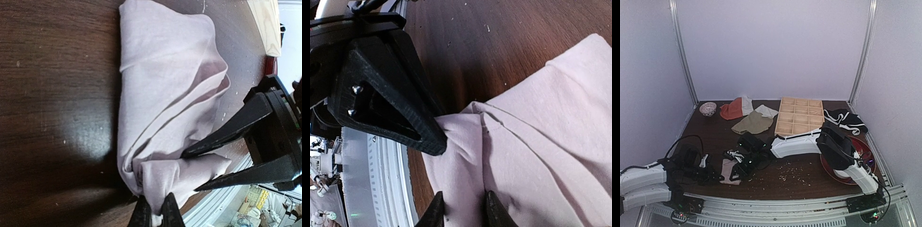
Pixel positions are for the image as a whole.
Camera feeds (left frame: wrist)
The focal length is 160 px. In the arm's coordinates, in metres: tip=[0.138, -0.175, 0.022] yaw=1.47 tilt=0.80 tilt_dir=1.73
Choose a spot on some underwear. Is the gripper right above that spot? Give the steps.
Underwear: at (165, 94)
Where the gripper would land: (140, 187)
Offset right in the image: about 0.016 m
Offset up in the image: about 0.064 m
Image right, in the arm's axes = (cos(yaw), sin(yaw)) = (cos(1.47), sin(1.47)) = (0.101, 0.995)
Image up, in the arm's axes = (-sin(yaw), cos(yaw)) = (-0.995, 0.101)
Move = offset right * image right + offset up * image up = 0.016 * (0.101, 0.995) + 0.064 * (-0.995, 0.101) = (-0.062, 0.022) m
Goal = tip + move = (0.138, -0.175) + (-0.062, 0.022) = (0.076, -0.153) m
Length of the move = sqrt((-0.062)^2 + 0.022^2) = 0.066 m
Lined up (within 0.02 m)? 0.066 >= 0.02, so no
